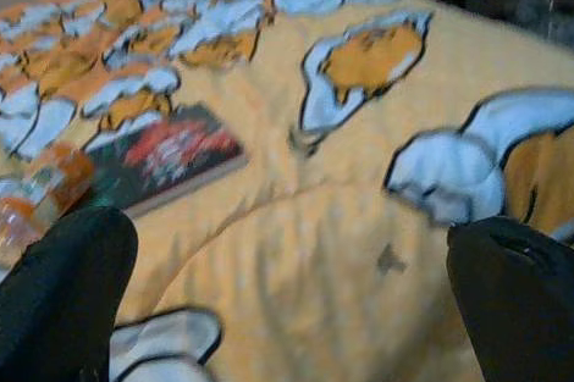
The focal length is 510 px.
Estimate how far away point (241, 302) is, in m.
0.42
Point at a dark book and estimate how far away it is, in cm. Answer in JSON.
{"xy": [165, 160], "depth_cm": 52.7}
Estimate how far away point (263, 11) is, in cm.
80.2
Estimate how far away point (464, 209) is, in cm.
42.6
